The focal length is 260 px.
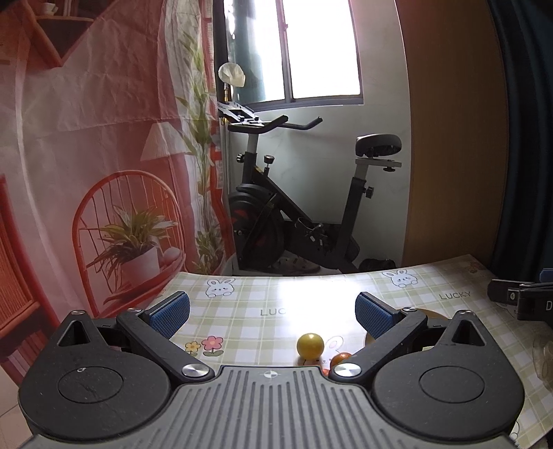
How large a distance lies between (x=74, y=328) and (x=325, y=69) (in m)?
1.685

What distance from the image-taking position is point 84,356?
5.5 centimetres

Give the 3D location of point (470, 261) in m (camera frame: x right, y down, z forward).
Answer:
(0.579, 0.085, 0.583)

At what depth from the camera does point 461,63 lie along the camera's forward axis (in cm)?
44.5

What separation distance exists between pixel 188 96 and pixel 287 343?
91.8 cm

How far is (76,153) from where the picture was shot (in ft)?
1.566

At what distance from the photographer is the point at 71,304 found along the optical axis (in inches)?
18.59

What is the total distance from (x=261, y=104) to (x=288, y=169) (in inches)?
19.62

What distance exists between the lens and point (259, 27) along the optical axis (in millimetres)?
1392

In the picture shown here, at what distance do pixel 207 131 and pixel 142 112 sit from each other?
1.334 ft

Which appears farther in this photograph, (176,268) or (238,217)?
(238,217)

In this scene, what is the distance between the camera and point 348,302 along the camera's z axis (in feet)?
1.722

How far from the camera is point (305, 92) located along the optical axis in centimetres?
144.9

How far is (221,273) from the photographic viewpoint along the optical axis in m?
1.224

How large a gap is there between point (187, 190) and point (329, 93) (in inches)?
42.14

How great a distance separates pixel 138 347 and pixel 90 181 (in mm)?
638

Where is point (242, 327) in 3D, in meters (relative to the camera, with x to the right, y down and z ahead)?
(-0.056, 0.187, 0.485)

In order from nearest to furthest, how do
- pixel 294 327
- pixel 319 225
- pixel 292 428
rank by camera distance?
1. pixel 292 428
2. pixel 294 327
3. pixel 319 225

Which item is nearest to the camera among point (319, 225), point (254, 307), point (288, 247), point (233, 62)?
point (254, 307)

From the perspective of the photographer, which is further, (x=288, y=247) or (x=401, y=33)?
(x=288, y=247)

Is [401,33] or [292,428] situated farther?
[401,33]

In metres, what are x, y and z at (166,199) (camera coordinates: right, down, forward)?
(-0.339, -0.107, 0.784)

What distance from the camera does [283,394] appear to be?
0.048 meters
